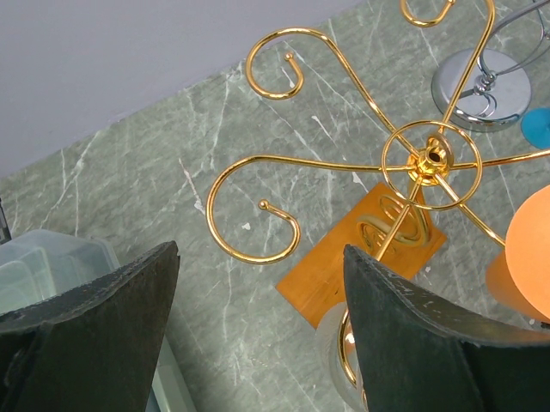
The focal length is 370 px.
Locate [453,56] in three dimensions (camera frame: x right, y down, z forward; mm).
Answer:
(289, -243, 599)

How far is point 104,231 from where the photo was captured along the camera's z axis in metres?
0.554

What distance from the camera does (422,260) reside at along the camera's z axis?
1.630ft

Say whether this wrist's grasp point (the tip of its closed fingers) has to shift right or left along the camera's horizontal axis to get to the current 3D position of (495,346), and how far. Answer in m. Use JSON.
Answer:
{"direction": "right", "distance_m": 0.035}

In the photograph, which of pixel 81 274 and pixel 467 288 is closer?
pixel 81 274

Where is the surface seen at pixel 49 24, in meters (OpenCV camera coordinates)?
(-0.273, -0.220, 0.445)

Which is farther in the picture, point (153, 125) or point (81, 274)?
point (153, 125)

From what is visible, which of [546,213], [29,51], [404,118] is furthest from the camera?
[404,118]

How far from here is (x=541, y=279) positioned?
0.569 ft

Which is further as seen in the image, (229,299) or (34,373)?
(229,299)

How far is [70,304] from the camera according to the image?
0.084 metres

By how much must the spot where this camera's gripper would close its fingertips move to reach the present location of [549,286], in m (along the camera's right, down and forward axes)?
(0.135, 0.019, 0.022)

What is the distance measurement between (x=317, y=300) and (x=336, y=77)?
0.366m

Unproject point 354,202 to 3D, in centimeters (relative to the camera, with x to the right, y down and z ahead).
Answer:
(11.7, -0.5, 54.4)

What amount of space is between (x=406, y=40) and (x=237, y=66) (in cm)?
29.2

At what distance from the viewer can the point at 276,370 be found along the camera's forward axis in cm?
47.7

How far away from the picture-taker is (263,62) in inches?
25.09

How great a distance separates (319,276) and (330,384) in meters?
0.135

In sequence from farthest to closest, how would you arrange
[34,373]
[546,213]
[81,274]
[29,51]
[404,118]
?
[404,118]
[29,51]
[81,274]
[546,213]
[34,373]

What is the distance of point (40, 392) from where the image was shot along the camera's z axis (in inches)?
2.49

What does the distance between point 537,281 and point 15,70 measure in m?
0.586

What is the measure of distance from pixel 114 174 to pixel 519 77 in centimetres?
65.1

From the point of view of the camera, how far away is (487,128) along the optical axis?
56.5 centimetres

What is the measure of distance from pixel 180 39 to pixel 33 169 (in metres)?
0.318

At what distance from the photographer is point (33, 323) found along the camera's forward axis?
0.069m

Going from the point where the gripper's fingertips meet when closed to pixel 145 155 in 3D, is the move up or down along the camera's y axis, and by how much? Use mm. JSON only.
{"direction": "up", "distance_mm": 99}

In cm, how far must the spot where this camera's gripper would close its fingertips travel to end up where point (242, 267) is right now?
38.3
